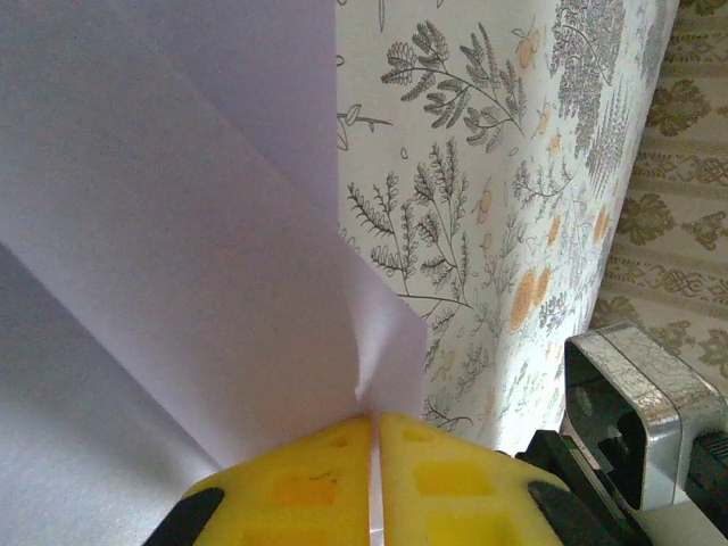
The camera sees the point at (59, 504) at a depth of 71 mm.
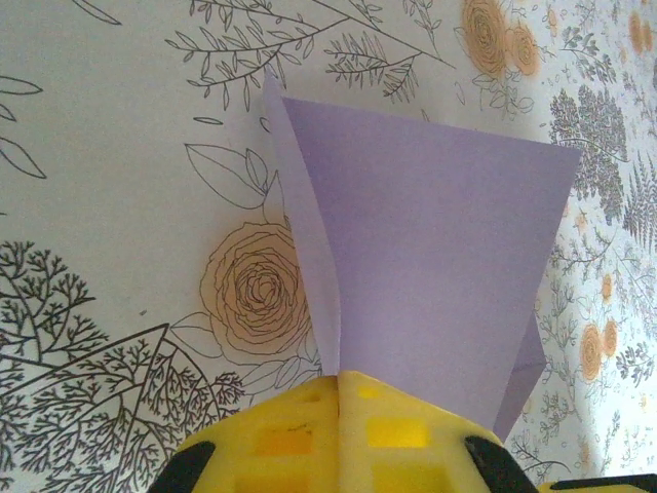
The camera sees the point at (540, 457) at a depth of 222 mm.
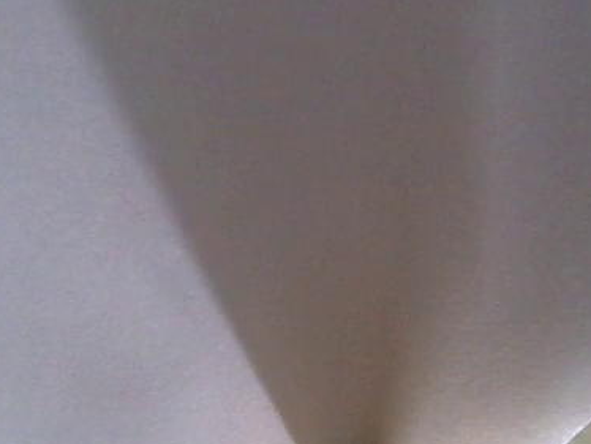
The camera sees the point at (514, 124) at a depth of 68 mm.
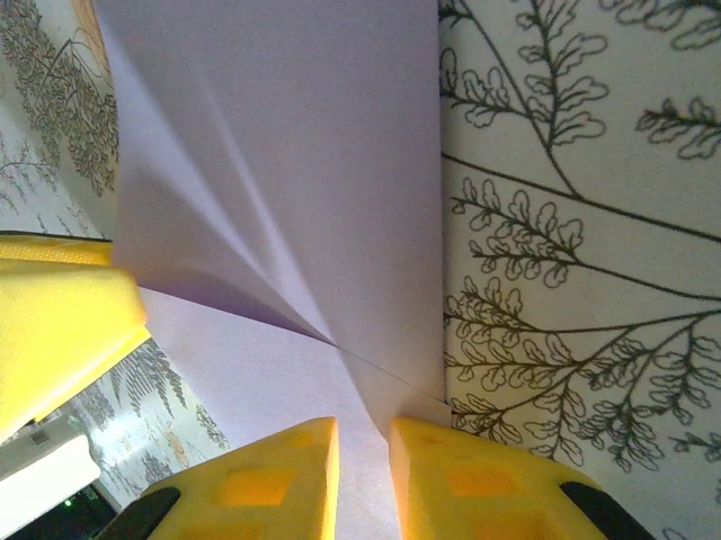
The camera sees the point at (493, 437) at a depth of 76 mm.
